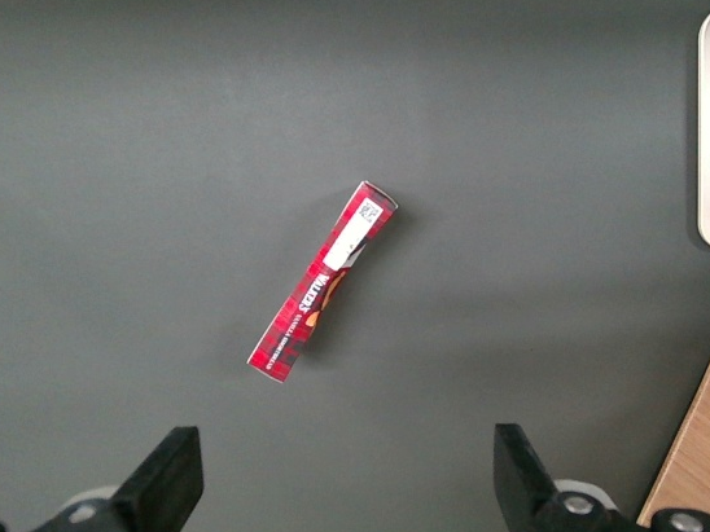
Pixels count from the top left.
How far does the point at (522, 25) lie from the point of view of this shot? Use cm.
approx. 51.2 cm
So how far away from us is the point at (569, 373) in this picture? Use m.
approx. 0.577 m
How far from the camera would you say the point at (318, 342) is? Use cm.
approx. 58.3 cm
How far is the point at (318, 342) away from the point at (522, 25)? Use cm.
approx. 40.6 cm
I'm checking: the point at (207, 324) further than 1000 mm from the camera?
no
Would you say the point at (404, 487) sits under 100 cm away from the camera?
yes
